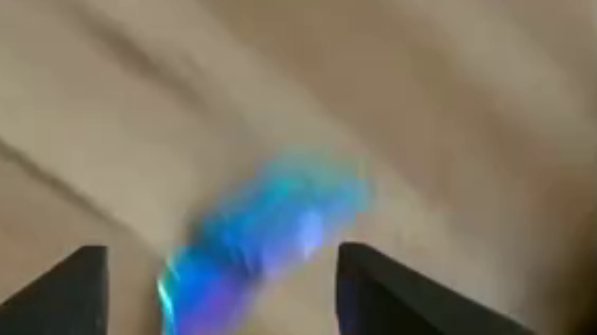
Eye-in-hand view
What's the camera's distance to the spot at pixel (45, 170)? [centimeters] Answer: Roughly 16.6 centimeters
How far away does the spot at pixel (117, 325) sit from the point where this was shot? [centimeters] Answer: Roughly 18.7 centimeters
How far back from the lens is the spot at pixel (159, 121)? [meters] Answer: Roughly 0.171 meters
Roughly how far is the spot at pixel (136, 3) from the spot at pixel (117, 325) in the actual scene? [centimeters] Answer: Roughly 8.9 centimeters
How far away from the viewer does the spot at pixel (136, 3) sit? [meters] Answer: Roughly 0.159 meters
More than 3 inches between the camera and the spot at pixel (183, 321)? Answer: Yes
